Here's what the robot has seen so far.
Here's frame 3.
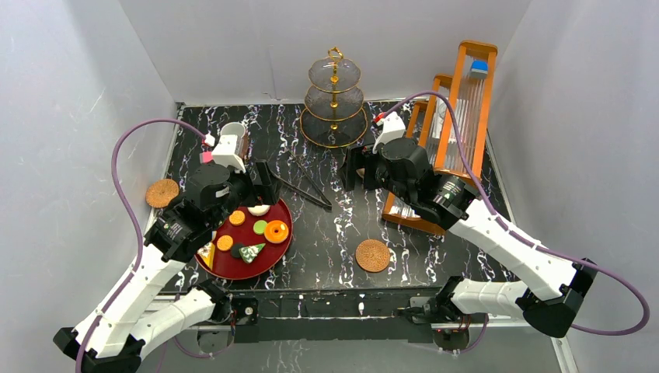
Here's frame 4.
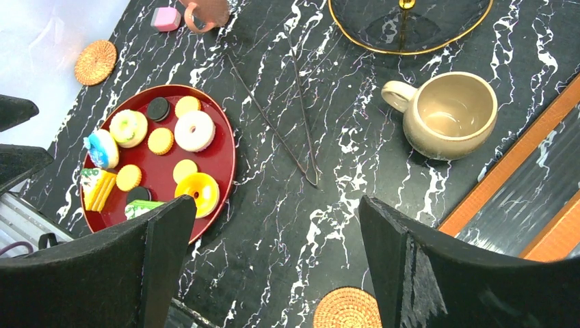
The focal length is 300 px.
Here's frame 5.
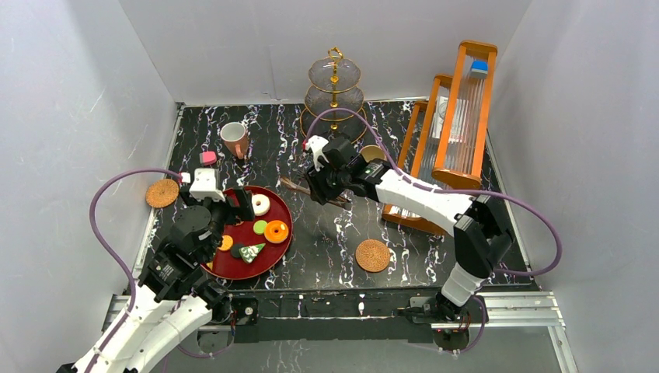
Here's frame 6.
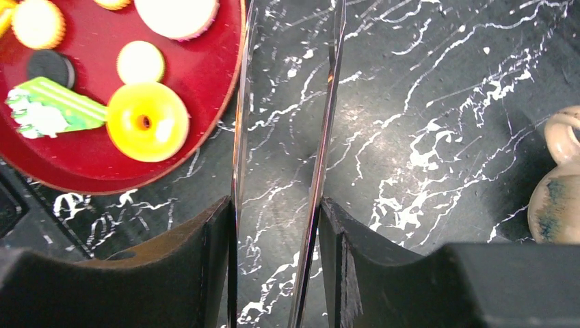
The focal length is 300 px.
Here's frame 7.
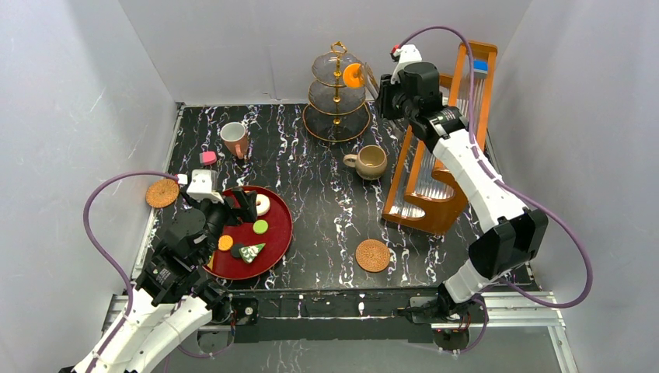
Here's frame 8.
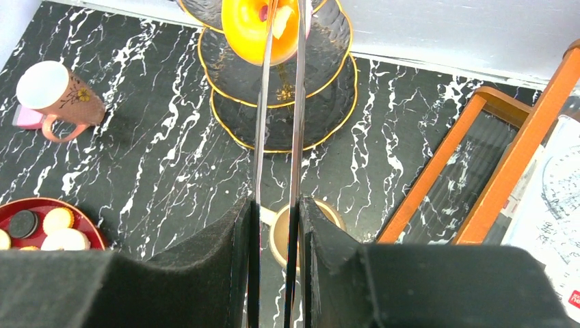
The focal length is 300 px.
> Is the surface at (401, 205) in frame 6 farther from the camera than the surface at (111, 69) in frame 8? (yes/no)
no
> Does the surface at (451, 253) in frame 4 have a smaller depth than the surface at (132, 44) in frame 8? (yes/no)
yes
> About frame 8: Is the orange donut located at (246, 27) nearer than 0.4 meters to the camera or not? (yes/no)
yes
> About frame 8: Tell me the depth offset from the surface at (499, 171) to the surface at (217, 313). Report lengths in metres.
-0.216 meters
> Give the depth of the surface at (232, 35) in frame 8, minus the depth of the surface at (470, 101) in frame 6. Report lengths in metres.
-0.037 meters
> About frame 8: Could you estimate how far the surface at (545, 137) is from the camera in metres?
0.296 meters
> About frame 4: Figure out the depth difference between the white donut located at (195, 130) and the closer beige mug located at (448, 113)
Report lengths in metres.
0.098 meters
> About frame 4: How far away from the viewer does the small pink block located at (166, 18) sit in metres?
0.578 meters
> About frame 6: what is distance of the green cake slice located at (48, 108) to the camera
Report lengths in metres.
0.253 meters
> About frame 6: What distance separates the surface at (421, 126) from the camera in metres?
0.254 meters
